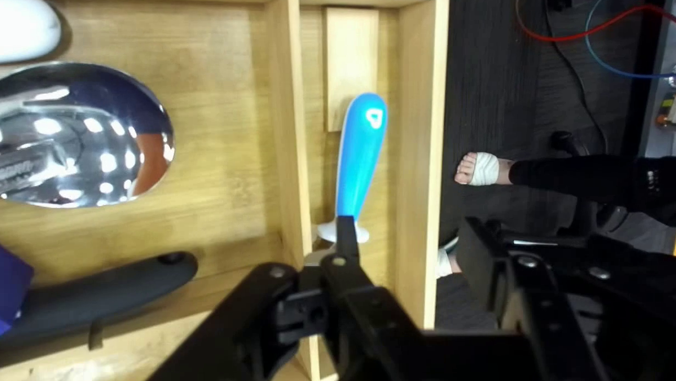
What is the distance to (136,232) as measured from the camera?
0.21 metres

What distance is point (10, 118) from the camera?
0.16 meters

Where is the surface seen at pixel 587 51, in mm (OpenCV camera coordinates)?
(842, -469, 1363)

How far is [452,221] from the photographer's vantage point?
50.63 inches

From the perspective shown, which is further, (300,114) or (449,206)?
(449,206)

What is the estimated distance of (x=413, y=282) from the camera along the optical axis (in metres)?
0.27

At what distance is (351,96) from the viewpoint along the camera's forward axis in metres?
0.23

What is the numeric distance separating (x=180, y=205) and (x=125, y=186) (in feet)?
0.10

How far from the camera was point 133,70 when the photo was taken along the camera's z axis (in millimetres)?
186

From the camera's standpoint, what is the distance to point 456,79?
114.1 centimetres

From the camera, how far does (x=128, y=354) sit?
203 mm

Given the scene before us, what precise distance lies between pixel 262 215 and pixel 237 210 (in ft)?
0.05

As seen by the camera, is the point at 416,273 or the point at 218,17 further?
the point at 416,273

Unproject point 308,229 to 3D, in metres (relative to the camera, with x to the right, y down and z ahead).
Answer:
(-0.015, 0.020, 0.206)

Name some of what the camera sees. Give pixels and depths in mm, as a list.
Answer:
- dark blue cube (5, 290): 158 mm
- pale wooden block (352, 64): 229 mm
- light-blue-handled utensil (361, 153): 226 mm
- black handle (113, 288): 181 mm
- shiny ladle (85, 136): 166 mm

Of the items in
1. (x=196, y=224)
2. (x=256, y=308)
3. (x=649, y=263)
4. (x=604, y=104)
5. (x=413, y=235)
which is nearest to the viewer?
(x=256, y=308)

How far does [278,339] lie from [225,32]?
151mm

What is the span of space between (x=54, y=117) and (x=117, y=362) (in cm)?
12.7
